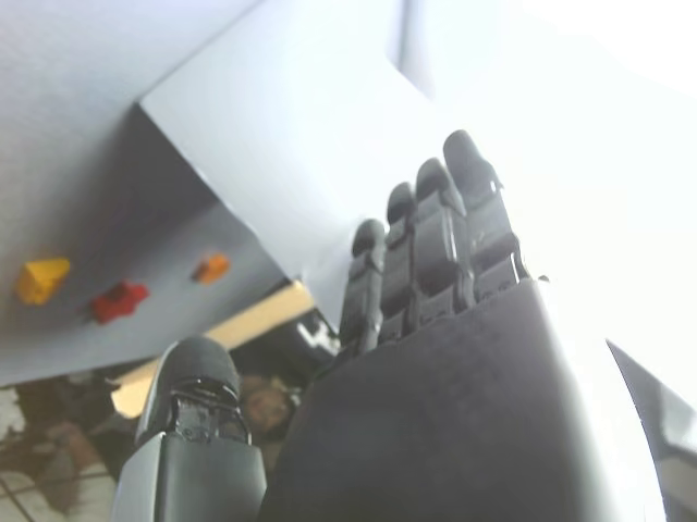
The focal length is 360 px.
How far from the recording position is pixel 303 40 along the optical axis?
9.55 inches

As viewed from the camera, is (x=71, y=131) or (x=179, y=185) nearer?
(x=71, y=131)

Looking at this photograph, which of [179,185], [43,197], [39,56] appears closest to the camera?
[39,56]

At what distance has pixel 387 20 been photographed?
0.364 m

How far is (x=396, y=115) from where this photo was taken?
9.20 inches

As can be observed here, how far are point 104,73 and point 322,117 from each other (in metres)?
0.132

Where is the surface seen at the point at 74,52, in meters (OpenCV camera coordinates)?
(-0.163, -0.123, 0.191)

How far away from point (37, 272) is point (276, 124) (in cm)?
23.5

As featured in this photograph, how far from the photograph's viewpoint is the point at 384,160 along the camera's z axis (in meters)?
0.228

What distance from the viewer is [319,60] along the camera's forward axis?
0.240 metres

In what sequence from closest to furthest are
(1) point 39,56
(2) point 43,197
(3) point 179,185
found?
(1) point 39,56 → (2) point 43,197 → (3) point 179,185

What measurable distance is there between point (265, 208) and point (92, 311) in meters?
0.317

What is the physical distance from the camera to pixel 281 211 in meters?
0.224

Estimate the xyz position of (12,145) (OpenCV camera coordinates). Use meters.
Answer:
(-0.212, -0.078, 0.205)

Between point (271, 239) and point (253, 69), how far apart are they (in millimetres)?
119

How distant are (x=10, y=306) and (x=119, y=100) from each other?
221 mm

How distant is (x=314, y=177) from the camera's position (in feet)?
0.744

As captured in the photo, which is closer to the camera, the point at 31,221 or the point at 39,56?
the point at 39,56

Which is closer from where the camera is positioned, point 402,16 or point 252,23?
point 252,23

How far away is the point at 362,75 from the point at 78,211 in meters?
0.243

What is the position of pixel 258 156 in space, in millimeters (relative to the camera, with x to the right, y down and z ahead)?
(-73, -78, 230)

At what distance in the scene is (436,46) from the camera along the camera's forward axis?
39.6 cm

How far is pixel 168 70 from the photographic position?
240mm
